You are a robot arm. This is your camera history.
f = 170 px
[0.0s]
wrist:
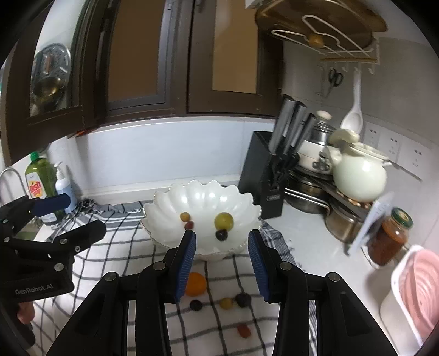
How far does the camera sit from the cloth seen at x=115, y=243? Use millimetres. around 352 millimeters
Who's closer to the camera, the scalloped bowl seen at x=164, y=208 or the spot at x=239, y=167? the scalloped bowl seen at x=164, y=208
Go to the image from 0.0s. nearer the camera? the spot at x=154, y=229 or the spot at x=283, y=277 the spot at x=283, y=277
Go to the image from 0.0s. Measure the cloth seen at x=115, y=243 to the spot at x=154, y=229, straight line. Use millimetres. around 123 millimeters
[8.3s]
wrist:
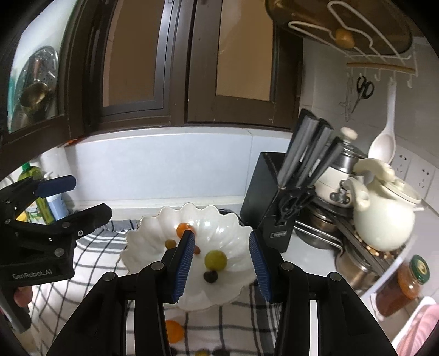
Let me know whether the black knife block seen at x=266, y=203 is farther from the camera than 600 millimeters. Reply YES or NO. NO
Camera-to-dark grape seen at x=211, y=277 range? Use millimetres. around 301 millimeters
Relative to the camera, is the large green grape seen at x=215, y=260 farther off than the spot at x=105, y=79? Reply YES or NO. NO
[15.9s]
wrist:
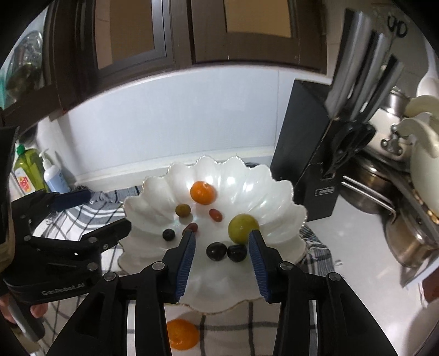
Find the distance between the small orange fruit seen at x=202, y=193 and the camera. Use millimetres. around 313 millimeters
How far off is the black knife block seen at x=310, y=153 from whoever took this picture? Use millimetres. around 209 millimeters
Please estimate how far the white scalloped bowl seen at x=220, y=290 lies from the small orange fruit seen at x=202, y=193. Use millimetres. around 177 millimeters
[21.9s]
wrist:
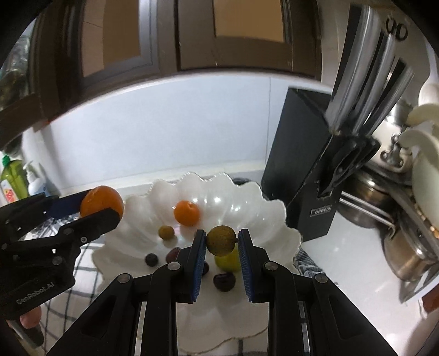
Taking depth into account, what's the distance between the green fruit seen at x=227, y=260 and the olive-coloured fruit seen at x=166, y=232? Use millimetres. around 118 millimeters
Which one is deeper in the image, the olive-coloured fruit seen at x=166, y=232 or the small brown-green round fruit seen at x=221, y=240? the olive-coloured fruit
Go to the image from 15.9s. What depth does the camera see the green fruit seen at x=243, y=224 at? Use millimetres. around 238 millimeters
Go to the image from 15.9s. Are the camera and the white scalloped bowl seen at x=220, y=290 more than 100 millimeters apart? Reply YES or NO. YES
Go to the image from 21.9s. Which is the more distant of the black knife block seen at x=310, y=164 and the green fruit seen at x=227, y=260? the green fruit
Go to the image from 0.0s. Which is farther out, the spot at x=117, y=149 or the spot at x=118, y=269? the spot at x=117, y=149
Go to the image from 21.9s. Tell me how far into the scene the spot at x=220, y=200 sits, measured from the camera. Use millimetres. around 308 millimeters
